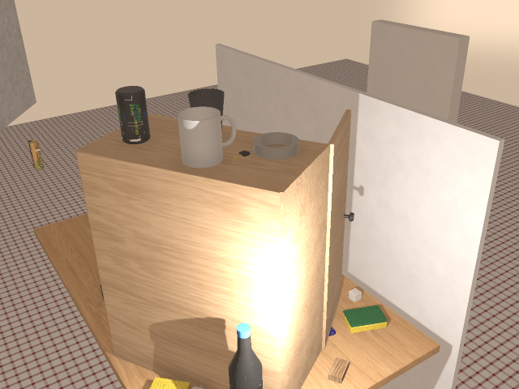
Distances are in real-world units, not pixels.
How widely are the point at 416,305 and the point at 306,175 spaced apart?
30.76 inches

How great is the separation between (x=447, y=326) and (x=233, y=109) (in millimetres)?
1238

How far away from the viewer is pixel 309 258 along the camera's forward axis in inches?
49.62

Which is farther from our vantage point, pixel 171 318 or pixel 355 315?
pixel 355 315

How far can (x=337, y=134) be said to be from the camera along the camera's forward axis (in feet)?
4.251

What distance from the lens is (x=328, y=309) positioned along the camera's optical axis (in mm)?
1486

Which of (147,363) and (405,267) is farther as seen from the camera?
(405,267)

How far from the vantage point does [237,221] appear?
1110 millimetres

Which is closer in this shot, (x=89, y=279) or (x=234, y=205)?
(x=234, y=205)

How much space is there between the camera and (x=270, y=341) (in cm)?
121.6

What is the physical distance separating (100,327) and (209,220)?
0.703 metres

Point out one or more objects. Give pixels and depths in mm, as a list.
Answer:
- mug [203,136]: 1109 mm
- bottle [245,363]: 1187 mm

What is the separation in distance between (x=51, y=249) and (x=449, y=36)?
1900mm

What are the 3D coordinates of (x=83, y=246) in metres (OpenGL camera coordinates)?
(-0.656, -0.194, -2.029)

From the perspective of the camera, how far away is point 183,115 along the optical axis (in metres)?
1.155

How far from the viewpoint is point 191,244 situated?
3.923 feet

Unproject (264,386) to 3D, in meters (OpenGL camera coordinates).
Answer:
(0.012, -0.453, -1.290)

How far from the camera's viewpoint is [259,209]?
3.514 ft
